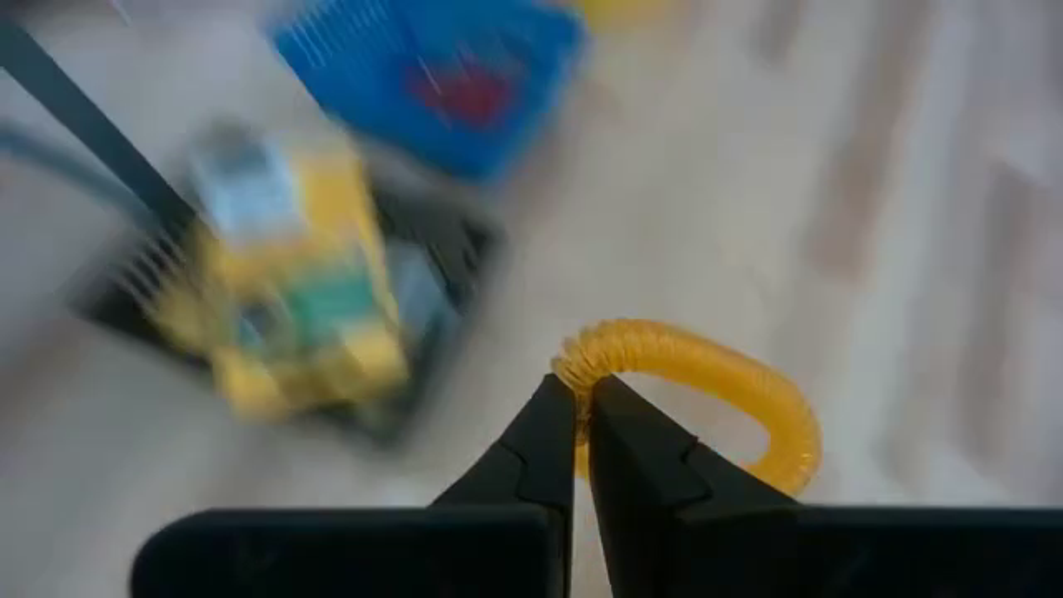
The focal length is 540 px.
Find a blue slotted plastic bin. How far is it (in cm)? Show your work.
Pixel: (356, 44)
Endpoints: (309, 90), (558, 90)
Apparent size = 558 − 309 = 249 px
Real size ≈ 14.6 cm
Distance = focal length × real size / apparent size = 540 × 14.6 / 249 = 31.7 cm
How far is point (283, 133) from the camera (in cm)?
33.6
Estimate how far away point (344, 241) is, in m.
0.233
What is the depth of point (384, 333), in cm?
21.8
